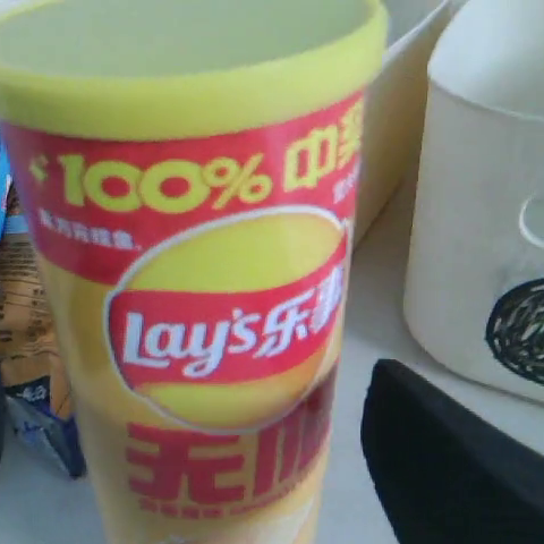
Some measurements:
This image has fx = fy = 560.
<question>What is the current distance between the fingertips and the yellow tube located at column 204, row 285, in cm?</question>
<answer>3.9 centimeters</answer>
